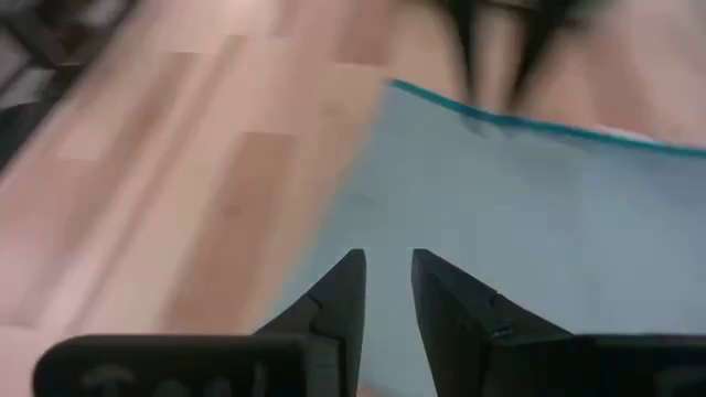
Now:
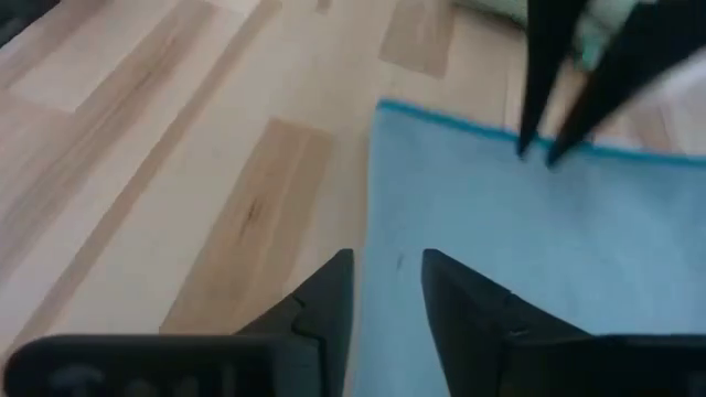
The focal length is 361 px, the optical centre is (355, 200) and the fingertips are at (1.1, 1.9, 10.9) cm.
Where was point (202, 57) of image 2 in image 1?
[186, 96]
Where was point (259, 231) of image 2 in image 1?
[233, 226]
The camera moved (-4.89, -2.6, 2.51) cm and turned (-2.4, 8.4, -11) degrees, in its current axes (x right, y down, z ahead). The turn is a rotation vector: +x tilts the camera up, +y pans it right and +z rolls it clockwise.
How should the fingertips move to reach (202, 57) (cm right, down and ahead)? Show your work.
Match in image 1: (186, 96)
Lens distortion: small
Corrected for the turn = (186, 96) rotated by (2.4, -8.4, 11) degrees = (141, 31)
Shift in x = 141 - 202 = -61 px
Pixels from centre = 141 - 355 = -214 px
Depth = (focal length * move right - pixels from centre * move ahead) / shift = (361 * (-4.89) - (-214) * 2.51) / (-61) = (-1765.29 - (-537.14)) / (-61) = -1228.15 / (-61) = 20.1 cm
Right of the camera = (x - centre x) * depth / focal length = (202 - 355) * 20.1 / 361 = -8.5 cm
Down from the camera = (y - centre y) * depth / focal length = (57 - 200) * 20.1 / 361 = -8.0 cm
From the fingertips = (right, down, depth) - fingertips = (-8.5, -8.0, 20.1) - (1.1, 1.9, 10.9) = (-9.6, -9.9, 9.2) cm
If I closed now, would that point be between the fingertips? no
